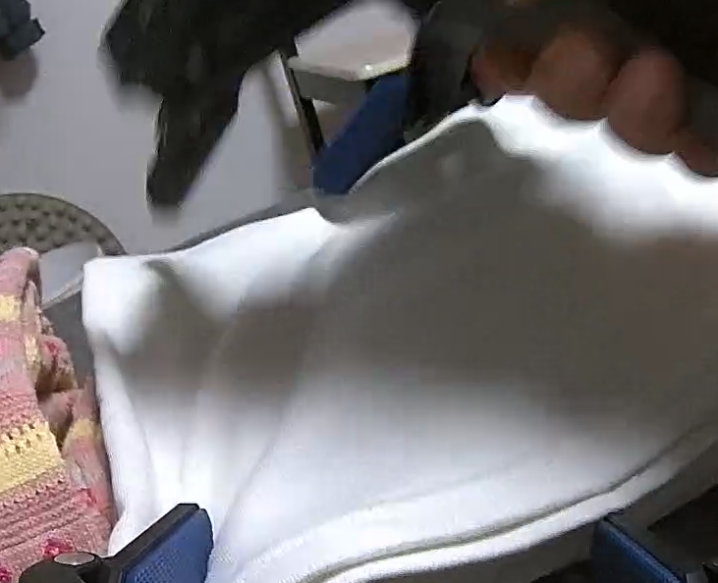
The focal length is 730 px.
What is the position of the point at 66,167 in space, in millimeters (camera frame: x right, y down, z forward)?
(-579, -251, 1371)

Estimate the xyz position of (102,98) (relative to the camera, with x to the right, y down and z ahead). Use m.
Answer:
(-0.501, -0.381, 1.352)

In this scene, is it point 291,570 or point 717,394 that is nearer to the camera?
point 291,570

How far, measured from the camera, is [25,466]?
15.0 centimetres

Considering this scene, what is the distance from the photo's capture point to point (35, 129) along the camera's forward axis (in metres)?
1.318

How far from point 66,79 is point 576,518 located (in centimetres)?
139.1

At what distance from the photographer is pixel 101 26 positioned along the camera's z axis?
1302mm

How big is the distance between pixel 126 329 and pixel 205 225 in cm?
133.8

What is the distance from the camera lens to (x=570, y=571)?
16.9 cm

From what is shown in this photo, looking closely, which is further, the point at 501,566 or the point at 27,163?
the point at 27,163

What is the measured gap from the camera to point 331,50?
1333 mm

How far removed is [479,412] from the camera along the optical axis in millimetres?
182

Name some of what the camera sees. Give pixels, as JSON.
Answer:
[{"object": "folded white garment", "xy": [503, 355]}]

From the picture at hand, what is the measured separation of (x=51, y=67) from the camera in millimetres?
1289

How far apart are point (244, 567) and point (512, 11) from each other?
13.8 centimetres

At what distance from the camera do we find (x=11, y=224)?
4.372 feet

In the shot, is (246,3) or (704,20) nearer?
(704,20)
